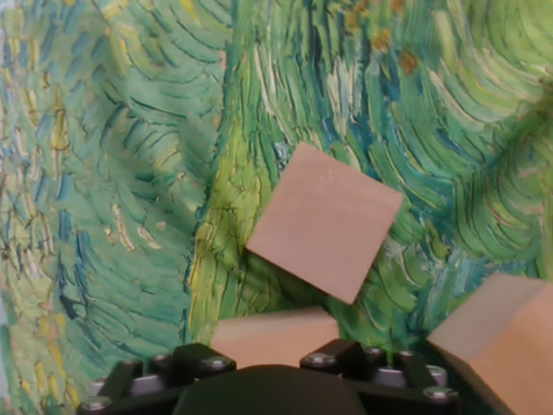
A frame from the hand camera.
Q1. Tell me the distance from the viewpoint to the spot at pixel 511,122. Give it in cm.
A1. 31.6

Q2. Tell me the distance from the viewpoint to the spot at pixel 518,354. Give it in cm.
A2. 25.5

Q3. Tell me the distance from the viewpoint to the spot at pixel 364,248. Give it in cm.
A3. 25.1

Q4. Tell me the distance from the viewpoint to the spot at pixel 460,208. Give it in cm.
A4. 31.3

